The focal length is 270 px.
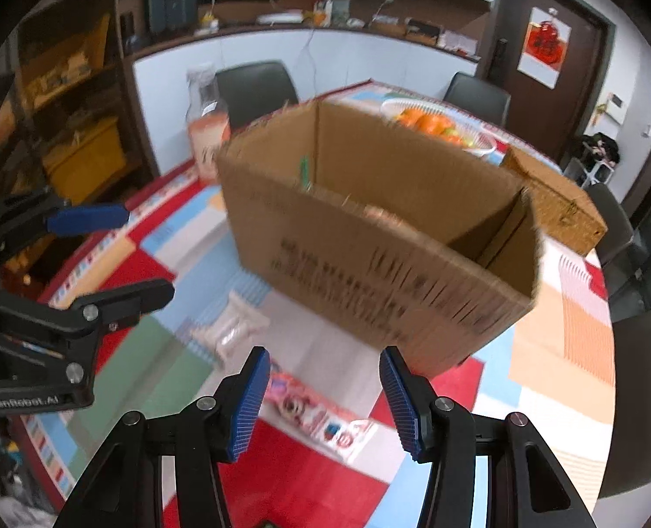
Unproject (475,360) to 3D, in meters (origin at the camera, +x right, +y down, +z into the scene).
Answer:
(0.159, 0.100, 0.238)

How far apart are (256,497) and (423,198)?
1.062ft

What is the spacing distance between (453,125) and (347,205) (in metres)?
0.582

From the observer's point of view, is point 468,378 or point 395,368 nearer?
point 395,368

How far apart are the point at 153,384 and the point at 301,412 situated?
14.7 centimetres

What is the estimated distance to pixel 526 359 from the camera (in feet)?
0.782

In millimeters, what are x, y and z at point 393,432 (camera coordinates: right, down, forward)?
(59, 145, 193)

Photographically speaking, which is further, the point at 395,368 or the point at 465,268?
the point at 465,268

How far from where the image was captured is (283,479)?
0.163 m

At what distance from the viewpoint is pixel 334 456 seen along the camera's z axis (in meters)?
0.179

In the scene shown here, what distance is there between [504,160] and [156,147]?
1086 millimetres

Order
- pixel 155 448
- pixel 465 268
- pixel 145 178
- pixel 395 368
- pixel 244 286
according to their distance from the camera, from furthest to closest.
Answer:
pixel 145 178
pixel 244 286
pixel 465 268
pixel 395 368
pixel 155 448

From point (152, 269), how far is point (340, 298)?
0.783 feet

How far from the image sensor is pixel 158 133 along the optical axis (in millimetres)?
764

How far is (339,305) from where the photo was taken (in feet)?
0.712

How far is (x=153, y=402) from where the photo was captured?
0.189 meters

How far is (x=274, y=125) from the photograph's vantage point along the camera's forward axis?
0.708ft

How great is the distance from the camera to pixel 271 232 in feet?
0.650

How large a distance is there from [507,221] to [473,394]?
173mm

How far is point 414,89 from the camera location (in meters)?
1.523

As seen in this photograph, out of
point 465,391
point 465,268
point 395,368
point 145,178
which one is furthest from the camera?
point 145,178

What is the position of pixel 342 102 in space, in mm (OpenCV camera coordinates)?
(49, -483, 690)

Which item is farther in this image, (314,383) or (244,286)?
(244,286)
